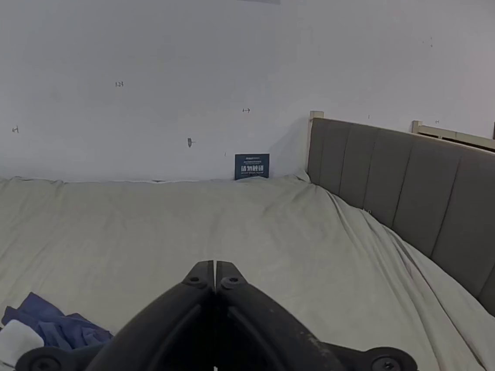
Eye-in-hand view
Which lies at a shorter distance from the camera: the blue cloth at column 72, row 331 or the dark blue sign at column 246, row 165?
The blue cloth, I think.
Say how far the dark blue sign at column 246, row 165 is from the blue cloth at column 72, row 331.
About 104.2 cm apart.
